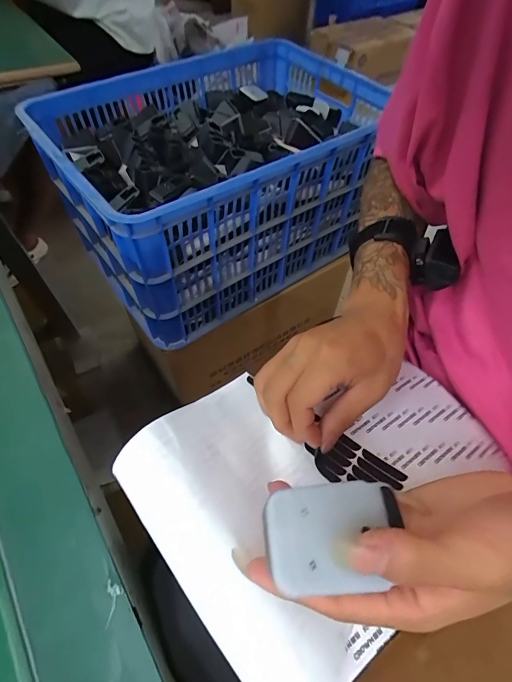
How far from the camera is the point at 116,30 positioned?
1197 mm

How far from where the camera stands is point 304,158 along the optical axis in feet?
1.76

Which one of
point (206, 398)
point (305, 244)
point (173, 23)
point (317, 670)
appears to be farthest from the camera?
point (173, 23)

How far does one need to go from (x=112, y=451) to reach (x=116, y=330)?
0.42 meters

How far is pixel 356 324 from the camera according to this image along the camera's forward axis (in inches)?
10.83

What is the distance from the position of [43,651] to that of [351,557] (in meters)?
0.18

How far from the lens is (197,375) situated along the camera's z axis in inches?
33.46

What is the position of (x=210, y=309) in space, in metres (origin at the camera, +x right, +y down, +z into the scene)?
(-0.086, -0.060, 0.678)

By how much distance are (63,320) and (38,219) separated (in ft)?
1.74

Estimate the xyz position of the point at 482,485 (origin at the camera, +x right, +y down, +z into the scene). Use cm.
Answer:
(13.2, 8.4, 20.7)

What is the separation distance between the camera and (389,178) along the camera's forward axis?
367 mm

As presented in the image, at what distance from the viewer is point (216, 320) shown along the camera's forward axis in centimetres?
70.6

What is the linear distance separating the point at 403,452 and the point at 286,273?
52.8 cm

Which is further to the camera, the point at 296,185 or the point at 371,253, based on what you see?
the point at 296,185

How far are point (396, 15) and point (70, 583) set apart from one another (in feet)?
9.38

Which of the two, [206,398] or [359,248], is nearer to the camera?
[206,398]

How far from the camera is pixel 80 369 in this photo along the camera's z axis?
3.701 feet

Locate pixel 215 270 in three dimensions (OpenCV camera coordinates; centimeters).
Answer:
(-7.0, -12.2, 61.6)

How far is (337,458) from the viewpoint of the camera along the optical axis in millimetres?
280

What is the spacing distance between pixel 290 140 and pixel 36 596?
712 millimetres

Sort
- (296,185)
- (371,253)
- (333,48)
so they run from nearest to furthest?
(371,253), (296,185), (333,48)

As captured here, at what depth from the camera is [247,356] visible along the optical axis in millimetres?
884

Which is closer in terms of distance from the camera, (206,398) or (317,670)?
(317,670)
